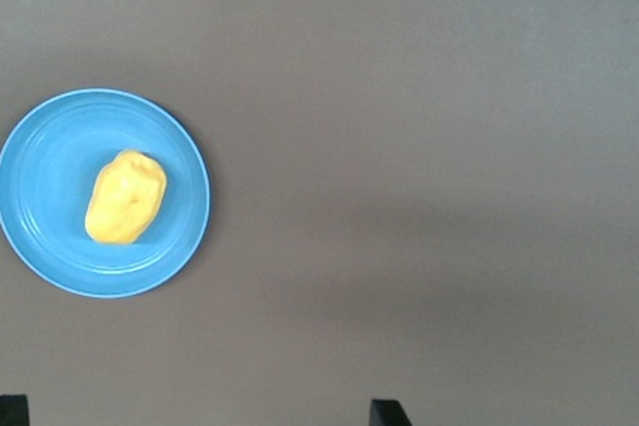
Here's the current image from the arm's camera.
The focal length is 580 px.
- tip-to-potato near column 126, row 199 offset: left by 3.4 in, then up by 0.8 in, then forward by 13.6 in
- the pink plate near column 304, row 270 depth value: not in frame
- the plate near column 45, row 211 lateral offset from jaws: left by 6.9 in
